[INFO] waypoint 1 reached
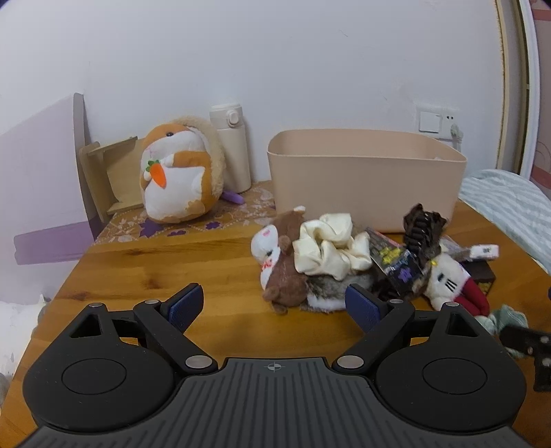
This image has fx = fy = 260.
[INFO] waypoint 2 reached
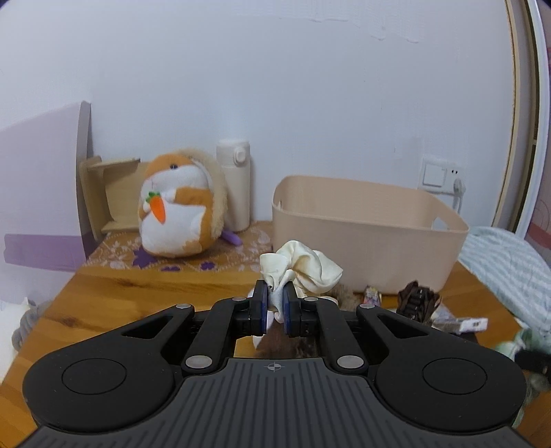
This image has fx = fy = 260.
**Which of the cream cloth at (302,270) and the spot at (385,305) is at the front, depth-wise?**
the cream cloth at (302,270)

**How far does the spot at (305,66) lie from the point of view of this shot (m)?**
0.452 meters

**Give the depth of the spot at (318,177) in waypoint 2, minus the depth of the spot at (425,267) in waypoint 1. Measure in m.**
0.266 meters

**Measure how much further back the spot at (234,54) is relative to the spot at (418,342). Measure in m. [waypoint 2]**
0.367 meters

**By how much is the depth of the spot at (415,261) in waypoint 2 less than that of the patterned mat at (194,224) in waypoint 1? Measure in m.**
0.121 meters

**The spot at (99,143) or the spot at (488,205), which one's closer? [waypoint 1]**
the spot at (488,205)

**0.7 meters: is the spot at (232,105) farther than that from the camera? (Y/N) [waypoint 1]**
N

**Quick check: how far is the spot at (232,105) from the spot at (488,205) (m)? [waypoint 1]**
0.567 meters

